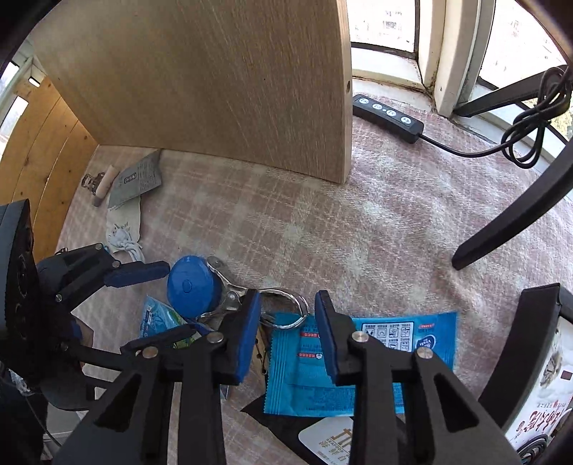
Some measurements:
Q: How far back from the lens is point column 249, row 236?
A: approx. 16.3 centimetres
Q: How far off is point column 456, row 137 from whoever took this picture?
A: approx. 13.3 centimetres
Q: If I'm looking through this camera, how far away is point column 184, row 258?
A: approx. 16.1 centimetres
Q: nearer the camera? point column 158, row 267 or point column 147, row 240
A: point column 158, row 267
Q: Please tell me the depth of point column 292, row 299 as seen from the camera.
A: approx. 13.7 centimetres
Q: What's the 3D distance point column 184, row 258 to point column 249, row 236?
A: approx. 5.5 centimetres
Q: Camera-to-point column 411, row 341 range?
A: approx. 11.0 centimetres
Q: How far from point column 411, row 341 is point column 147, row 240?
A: approx. 24.6 centimetres
